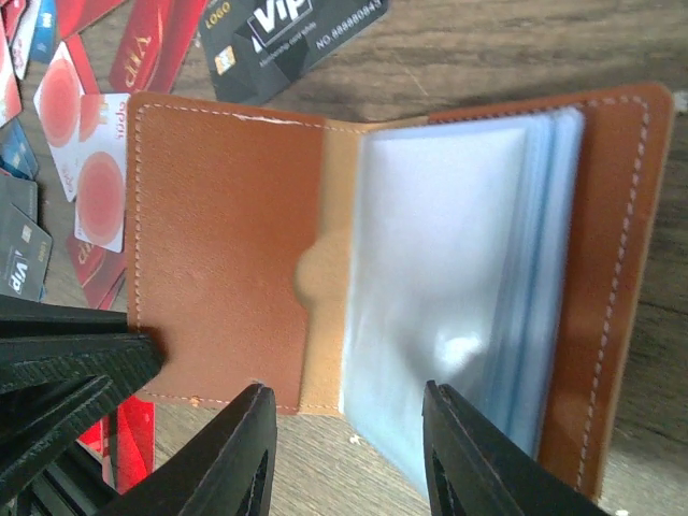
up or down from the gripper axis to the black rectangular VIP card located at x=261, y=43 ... up
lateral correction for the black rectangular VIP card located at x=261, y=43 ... 3.5 centimeters left
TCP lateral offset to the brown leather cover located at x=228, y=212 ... 3.7 centimeters left
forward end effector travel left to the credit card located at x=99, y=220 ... 15.5 centimeters
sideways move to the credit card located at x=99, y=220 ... 14.5 centimeters left
